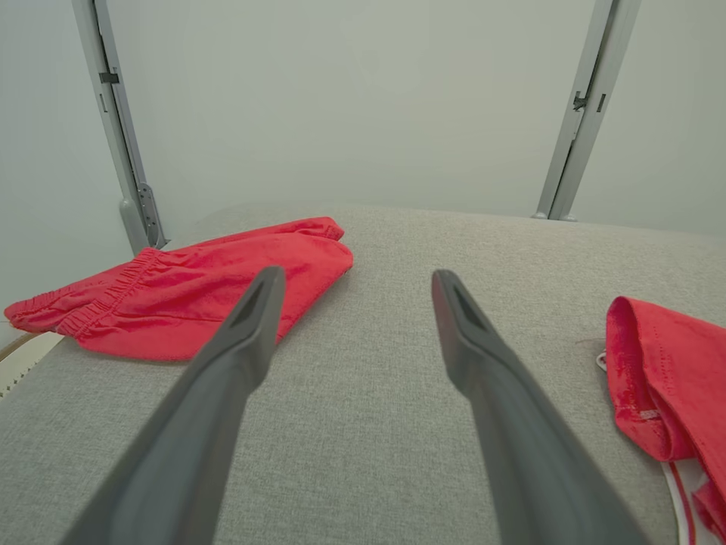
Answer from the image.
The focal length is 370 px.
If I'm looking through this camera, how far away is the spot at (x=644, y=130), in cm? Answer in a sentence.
The range from the camera to the spot at (x=644, y=130) is 75.1 centimeters.
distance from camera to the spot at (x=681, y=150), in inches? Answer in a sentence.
The spot at (x=681, y=150) sits 30.1 inches from the camera.
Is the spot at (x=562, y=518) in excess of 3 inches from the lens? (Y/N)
N.
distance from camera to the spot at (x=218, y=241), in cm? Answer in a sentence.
From the viewpoint of this photo, the spot at (x=218, y=241) is 36.4 centimeters away.
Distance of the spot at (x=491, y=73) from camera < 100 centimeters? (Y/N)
Y.
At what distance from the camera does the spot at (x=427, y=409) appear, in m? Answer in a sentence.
The camera sees the spot at (x=427, y=409) at a depth of 0.241 meters.
